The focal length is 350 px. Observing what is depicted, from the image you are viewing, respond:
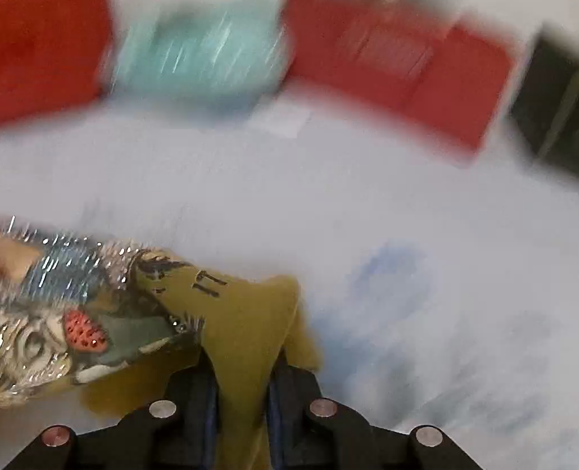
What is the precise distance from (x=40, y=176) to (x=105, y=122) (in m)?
0.117

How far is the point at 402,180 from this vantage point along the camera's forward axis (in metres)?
0.354

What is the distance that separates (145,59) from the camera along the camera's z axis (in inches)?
14.07

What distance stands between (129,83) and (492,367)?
1.586 feet

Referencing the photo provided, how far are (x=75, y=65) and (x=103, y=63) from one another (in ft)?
0.122

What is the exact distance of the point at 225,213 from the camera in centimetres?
30.6

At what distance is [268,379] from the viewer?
0.304 ft

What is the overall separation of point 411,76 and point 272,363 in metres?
0.370

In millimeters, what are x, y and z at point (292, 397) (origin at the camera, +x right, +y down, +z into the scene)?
(2, 42, 84)

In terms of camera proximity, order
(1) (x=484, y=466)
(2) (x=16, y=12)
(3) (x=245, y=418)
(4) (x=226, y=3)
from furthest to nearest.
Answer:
(4) (x=226, y=3) > (2) (x=16, y=12) > (1) (x=484, y=466) > (3) (x=245, y=418)

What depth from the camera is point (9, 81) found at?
32.3cm

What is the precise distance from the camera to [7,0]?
0.238 metres

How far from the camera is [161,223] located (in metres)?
0.293

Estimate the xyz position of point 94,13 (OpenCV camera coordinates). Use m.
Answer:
(-0.230, -0.286, 0.324)

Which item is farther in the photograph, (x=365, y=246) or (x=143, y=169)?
(x=143, y=169)

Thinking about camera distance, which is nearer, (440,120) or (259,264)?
(259,264)

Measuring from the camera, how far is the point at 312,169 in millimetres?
353

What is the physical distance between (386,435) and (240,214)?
25.1 centimetres

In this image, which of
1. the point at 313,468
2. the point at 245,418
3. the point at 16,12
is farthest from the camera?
the point at 16,12

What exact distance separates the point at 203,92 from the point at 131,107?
122 mm

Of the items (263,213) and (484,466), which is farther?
(263,213)

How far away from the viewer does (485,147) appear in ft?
1.393

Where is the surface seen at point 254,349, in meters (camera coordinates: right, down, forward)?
(-0.010, 0.033, 0.098)
